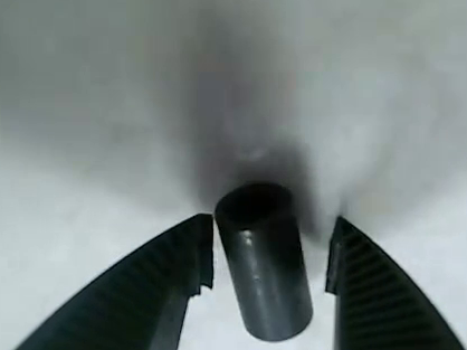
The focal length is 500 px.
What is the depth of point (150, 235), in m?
0.130
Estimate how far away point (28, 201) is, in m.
0.128
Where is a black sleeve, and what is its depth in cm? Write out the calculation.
Location: (264, 274)
Edge pixels: (230, 271), (302, 253)
Size in the image = √((302 - 230)² + (271 - 253)²) = 74 px
Real size ≈ 1.8 cm
Distance = focal length × real size / size in the image = 500 × 1.8 / 74 = 12.2 cm
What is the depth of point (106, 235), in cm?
13.1
